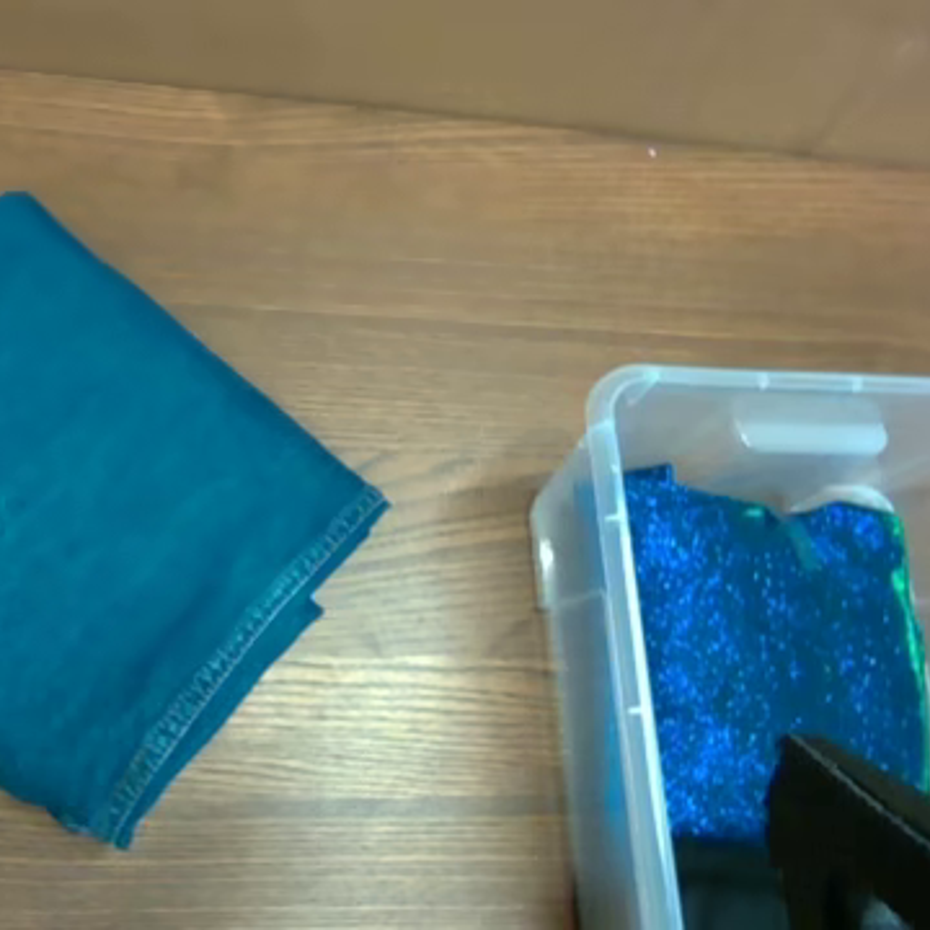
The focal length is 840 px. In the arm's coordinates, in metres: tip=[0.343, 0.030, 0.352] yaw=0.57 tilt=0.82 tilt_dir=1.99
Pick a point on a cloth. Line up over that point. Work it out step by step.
Cloth: pixel (21, 569)
Going straight down, the gripper lands at: (241, 767)
Error right in the picture ≈ -0.110 m
Error up in the picture ≈ 0.086 m
Picture right, in the arm's axes = (cos(yaw), sin(yaw)) = (cos(0.57), sin(0.57)) = (0.842, 0.540)
Picture up, in the arm's axes = (-sin(yaw), cos(yaw)) = (-0.540, 0.842)
Move = error right × picture right + error up × picture up = -0.110 × (0.842, 0.540) + 0.086 × (-0.540, 0.842) = (-0.139, 0.013) m
Target = tip + move = (0.343, 0.030) + (-0.139, 0.013) = (0.204, 0.043) m
Distance to move = √((-0.139)² + 0.013²) = 0.140 m
Lined up before moving (within 0.02 m)? 0.140 ≥ 0.02, so no
